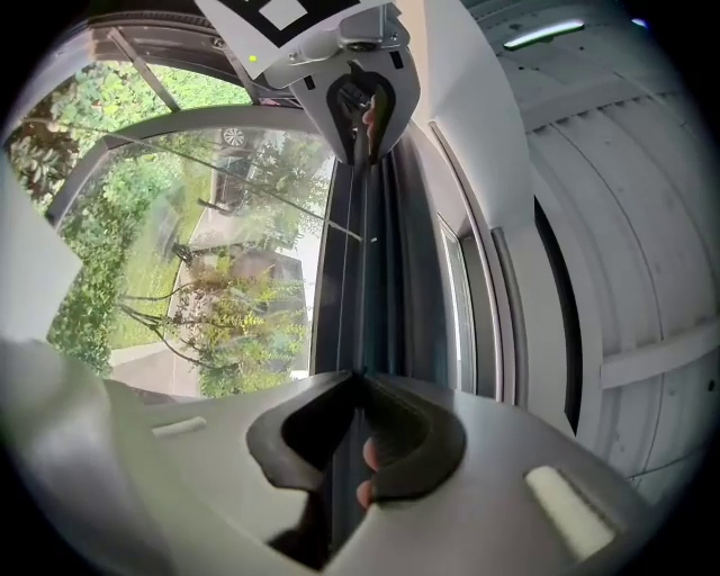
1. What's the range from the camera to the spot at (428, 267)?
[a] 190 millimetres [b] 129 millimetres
[b]
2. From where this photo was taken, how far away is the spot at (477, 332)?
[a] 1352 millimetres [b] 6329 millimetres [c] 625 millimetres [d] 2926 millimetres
[c]
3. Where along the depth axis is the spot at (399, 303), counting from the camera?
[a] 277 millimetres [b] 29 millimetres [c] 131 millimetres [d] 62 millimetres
[c]
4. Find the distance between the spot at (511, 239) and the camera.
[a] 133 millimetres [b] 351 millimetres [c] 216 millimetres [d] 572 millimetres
[d]
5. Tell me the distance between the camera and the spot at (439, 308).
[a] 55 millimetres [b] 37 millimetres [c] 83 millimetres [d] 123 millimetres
[d]
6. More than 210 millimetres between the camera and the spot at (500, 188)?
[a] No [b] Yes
[b]
